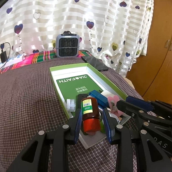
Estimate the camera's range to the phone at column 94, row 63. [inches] It's about 14.4 inches away.
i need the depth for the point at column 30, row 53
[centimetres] Its depth is about 42.0 centimetres.
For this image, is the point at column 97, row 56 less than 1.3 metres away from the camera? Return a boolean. true
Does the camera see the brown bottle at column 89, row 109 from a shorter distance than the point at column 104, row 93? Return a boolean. true
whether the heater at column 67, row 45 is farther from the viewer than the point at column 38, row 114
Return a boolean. true
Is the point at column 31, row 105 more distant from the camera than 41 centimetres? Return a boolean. false
